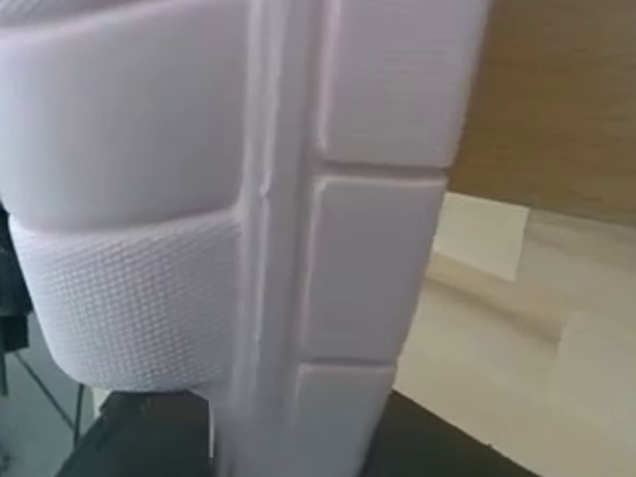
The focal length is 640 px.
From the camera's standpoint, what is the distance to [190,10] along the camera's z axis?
61mm

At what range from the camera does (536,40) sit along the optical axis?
12.6 cm

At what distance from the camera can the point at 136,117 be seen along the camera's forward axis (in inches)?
2.53

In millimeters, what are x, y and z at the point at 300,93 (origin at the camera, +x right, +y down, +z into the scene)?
(-2, -14, 64)

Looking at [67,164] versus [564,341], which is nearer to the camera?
[67,164]

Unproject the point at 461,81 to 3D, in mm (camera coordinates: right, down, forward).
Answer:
(14, -15, 67)

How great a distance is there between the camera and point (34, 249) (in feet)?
0.235

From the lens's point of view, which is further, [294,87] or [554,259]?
[554,259]

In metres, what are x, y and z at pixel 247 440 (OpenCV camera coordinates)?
(-0.010, 0.027, 0.082)

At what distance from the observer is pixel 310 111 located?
0.213 feet

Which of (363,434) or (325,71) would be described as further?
(363,434)

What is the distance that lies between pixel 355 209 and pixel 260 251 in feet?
0.037

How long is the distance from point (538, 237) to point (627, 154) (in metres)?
0.180

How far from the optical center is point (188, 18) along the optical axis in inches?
2.40

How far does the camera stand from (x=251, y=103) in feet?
0.212

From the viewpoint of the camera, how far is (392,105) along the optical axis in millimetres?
66

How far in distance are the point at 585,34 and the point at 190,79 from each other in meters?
0.083

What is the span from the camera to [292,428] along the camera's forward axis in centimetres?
8.3

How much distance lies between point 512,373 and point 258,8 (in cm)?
28.4

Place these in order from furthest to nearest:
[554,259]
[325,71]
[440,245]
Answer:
[440,245] → [554,259] → [325,71]

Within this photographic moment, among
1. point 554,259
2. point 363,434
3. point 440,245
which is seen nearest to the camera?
point 363,434
